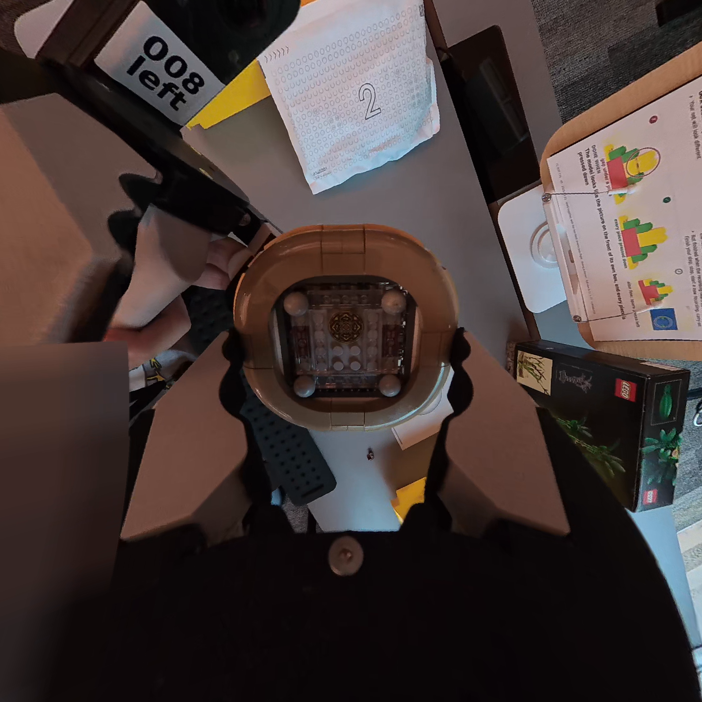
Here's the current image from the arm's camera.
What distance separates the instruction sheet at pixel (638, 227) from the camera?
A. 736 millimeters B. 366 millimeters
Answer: B.
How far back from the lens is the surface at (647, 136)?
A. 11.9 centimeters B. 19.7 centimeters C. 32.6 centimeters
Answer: C.
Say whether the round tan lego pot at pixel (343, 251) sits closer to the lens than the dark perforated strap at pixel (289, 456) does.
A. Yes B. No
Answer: A.
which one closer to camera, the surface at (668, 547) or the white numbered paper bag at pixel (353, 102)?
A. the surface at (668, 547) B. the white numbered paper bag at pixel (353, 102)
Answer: B.
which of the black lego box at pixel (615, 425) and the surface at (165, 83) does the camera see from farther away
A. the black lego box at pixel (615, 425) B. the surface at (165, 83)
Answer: A.
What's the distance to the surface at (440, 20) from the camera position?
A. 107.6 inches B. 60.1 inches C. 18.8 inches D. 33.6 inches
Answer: C.
